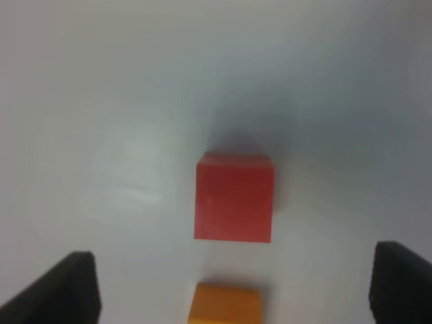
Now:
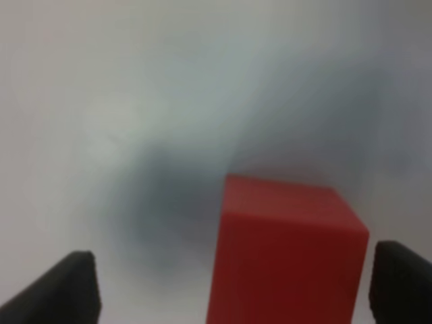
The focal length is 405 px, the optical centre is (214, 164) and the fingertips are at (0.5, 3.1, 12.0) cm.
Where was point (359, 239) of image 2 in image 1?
[271, 173]
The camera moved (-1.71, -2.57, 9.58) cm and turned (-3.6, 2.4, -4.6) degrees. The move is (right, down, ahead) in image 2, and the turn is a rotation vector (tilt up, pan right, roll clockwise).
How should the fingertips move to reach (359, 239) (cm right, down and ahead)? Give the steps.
Match in image 1: (271, 173)
Lens distortion: small
Corrected for the turn = (271, 173) rotated by (3.6, -2.4, 4.6) degrees = (254, 151)
Disparity in x = 254 - 359 = -105 px
Pixels from centre = 254 - 214 = 40 px
Depth = (focal length · move right - pixels from centre · move ahead) / disparity = (405 · (-1.71) - 40 · 9.58) / (-105) = (-692.55 - 383.2) / (-105) = -1075.75 / (-105) = 10.2 cm
Right of the camera = (x - centre x) · depth / focal length = (359 - 214) · 10.2 / 405 = 3.7 cm
Down from the camera = (y - centre y) · depth / focal length = (239 - 164) · 10.2 / 405 = 1.9 cm
From the fingertips = (right, down, depth) - fingertips = (3.7, 1.9, 10.2) - (0.5, 3.1, 12.0) = (3.2, -1.2, -1.8) cm
If I closed now, would that point be between the fingertips? maybe
